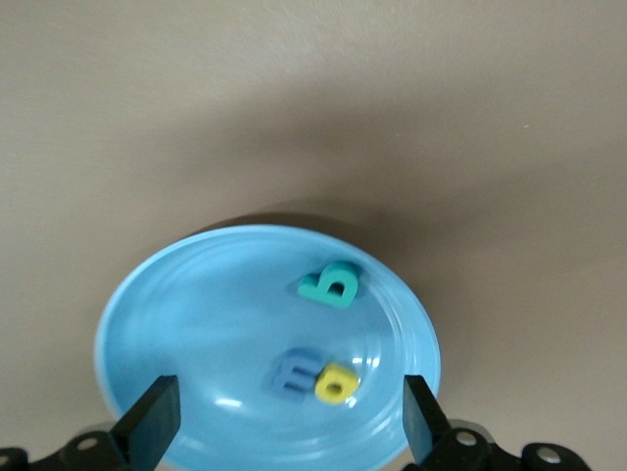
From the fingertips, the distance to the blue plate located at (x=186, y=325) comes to 9.4 cm.
